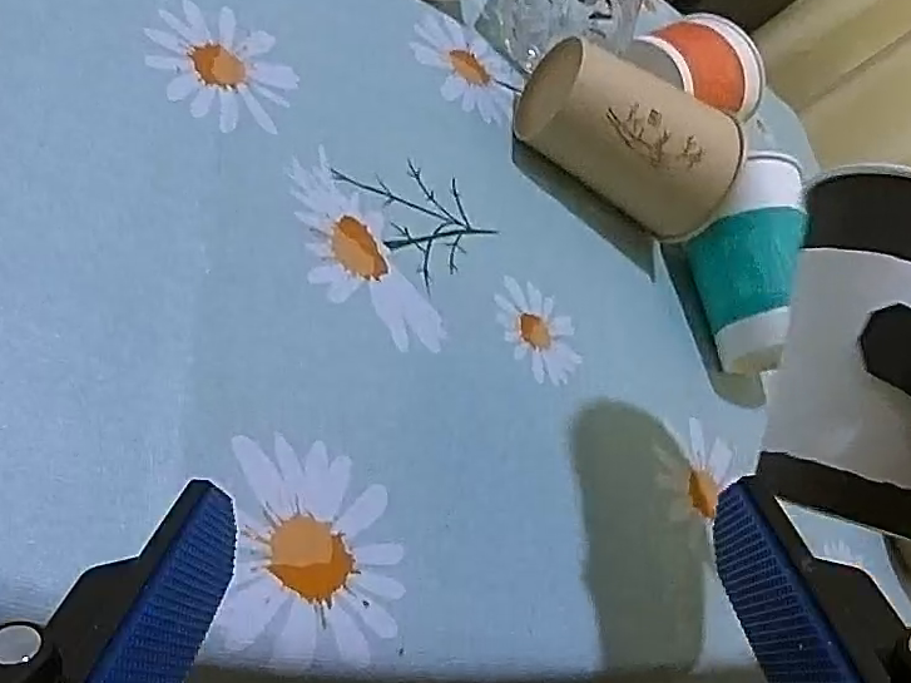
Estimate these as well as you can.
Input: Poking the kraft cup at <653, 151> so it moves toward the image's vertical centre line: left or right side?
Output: right
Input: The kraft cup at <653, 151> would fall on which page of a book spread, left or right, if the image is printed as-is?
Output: right
